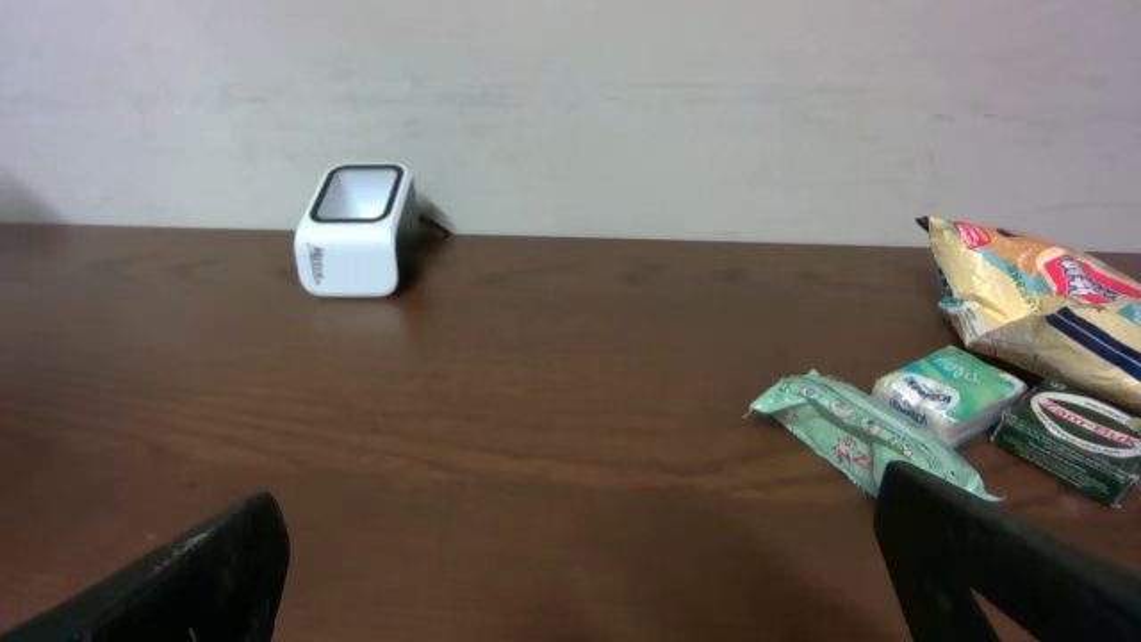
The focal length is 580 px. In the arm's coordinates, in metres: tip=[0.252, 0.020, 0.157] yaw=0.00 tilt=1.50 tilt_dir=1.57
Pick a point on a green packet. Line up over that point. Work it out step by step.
Green packet: pixel (853, 430)
Going straight down, the gripper lands: below the picture
Offset right in the picture: about 0.149 m
Offset up in the picture: about 0.171 m
Picture right, in the arm's axes = (cos(yaw), sin(yaw)) = (cos(0.00), sin(0.00)) = (1.000, 0.000)
Picture up, in the arm's axes = (-sin(yaw), cos(yaw)) = (0.000, 1.000)
Move = offset right * picture right + offset up * picture up = 0.149 * (1.000, 0.000) + 0.171 * (0.000, 1.000) = (0.149, 0.171) m
New position = tip + move = (0.252, 0.020) + (0.149, 0.171) = (0.401, 0.191) m
Length of the move = sqrt(0.149^2 + 0.171^2) = 0.227 m
Lined up to begin with (within 0.02 m)? 0.227 >= 0.02, so no
